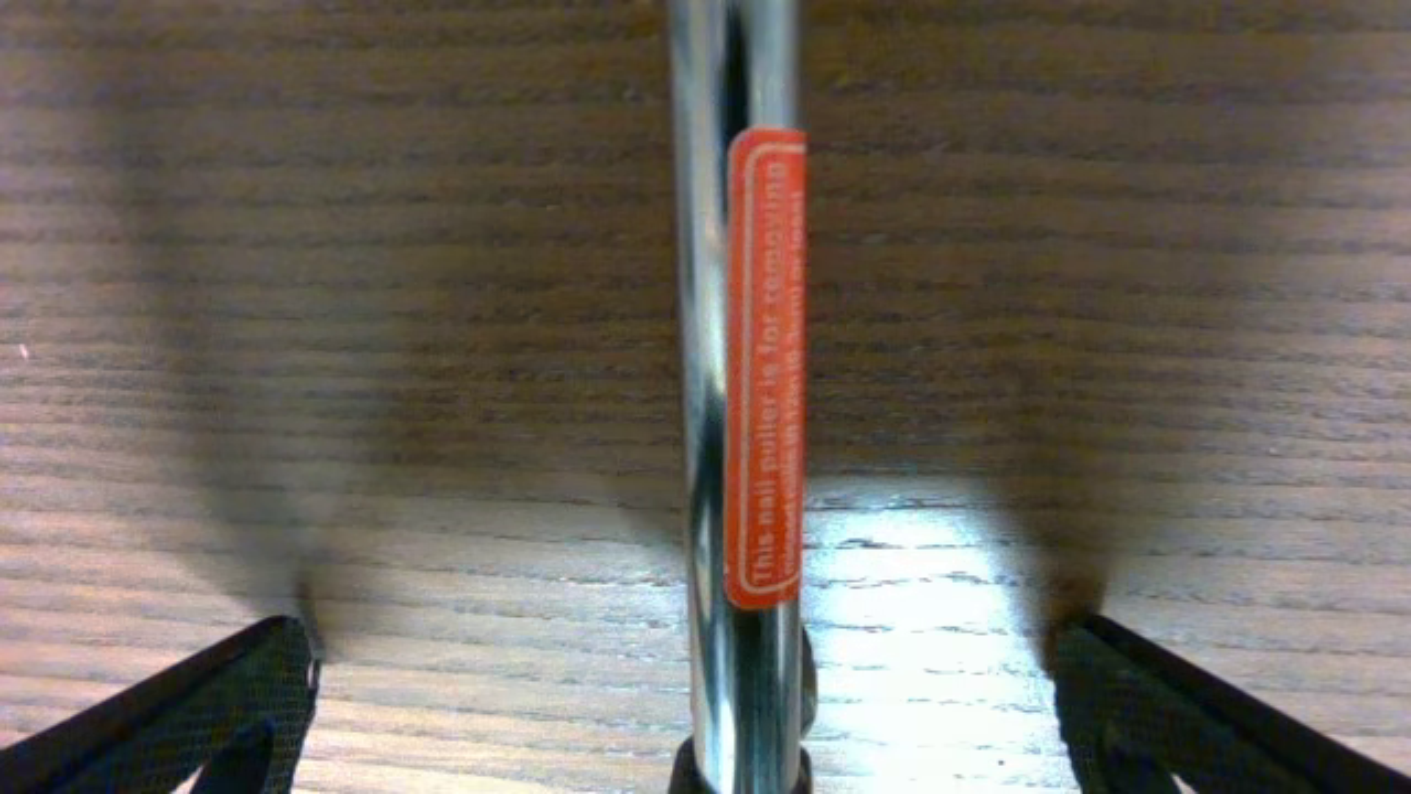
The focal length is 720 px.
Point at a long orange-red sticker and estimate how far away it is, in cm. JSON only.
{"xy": [766, 151], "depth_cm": 5.0}
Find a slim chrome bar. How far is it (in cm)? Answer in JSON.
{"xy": [733, 658], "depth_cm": 6.1}
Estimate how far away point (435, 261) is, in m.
0.078
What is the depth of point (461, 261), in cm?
7.8
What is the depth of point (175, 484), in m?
0.092
